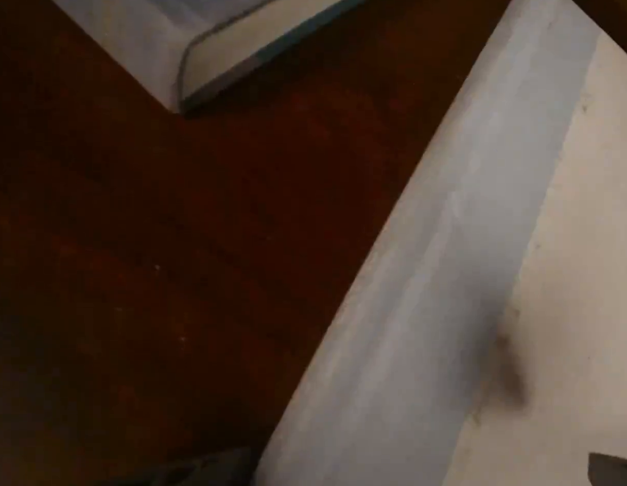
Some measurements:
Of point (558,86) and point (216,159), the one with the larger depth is point (558,86).
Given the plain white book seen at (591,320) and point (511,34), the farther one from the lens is point (511,34).
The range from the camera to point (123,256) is 131 mm.
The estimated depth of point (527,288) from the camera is 133 mm.
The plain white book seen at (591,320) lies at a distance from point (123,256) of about 131 mm.
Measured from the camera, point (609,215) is 155 mm away.
